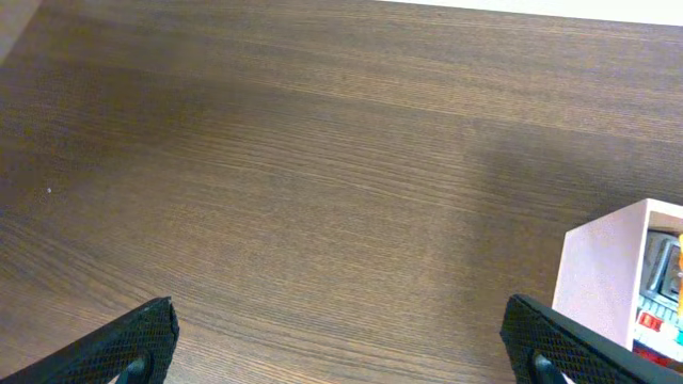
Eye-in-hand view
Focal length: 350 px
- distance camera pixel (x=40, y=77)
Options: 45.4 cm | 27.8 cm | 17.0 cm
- 45.4 cm
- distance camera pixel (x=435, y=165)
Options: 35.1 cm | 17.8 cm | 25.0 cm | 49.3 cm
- 35.1 cm
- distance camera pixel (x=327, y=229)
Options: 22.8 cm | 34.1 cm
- 34.1 cm
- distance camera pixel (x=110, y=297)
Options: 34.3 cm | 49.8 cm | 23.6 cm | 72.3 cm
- 34.3 cm
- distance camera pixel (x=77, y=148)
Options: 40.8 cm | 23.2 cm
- 40.8 cm
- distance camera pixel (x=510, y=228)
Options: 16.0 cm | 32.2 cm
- 32.2 cm
